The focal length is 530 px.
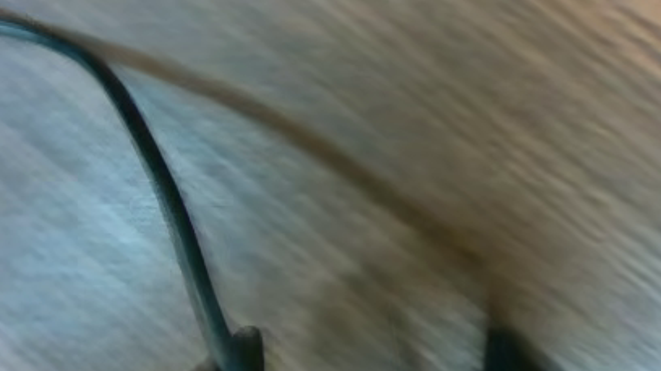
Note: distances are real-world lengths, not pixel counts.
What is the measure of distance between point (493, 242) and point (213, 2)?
0.223ft

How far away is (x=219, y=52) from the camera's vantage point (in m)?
0.101

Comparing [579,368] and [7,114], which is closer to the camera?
[579,368]

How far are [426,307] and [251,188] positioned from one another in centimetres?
4.0

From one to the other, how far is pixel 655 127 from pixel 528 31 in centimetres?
2.6

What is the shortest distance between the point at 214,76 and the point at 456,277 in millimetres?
59

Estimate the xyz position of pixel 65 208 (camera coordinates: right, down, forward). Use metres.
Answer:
(-0.056, 0.005, 0.119)

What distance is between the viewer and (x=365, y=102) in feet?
0.309

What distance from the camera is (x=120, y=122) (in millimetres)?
110

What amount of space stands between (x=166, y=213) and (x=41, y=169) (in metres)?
0.031

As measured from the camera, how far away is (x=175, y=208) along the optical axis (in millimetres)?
111

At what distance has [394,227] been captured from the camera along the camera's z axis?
0.097 m

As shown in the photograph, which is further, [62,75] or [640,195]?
[62,75]

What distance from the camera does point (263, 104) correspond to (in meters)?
0.100

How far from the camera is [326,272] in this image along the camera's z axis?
0.339ft

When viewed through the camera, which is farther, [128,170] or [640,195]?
[128,170]

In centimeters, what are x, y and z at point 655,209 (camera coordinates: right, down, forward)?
(5.5, 0.4, 8.3)

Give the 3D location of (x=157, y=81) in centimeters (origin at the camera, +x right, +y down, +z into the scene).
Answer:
(-3.3, -2.0, 10.6)

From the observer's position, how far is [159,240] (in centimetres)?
11.3

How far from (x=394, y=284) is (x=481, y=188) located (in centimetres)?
2.5

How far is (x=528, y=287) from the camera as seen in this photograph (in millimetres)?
92
